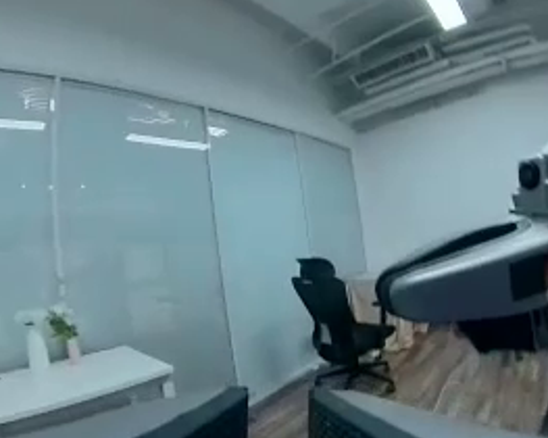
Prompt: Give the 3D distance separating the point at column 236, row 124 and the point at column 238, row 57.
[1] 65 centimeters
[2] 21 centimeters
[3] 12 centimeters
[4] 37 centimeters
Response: 1

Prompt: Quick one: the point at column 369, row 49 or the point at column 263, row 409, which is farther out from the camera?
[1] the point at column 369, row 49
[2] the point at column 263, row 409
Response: 1

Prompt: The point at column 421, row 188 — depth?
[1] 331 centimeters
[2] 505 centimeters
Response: 1

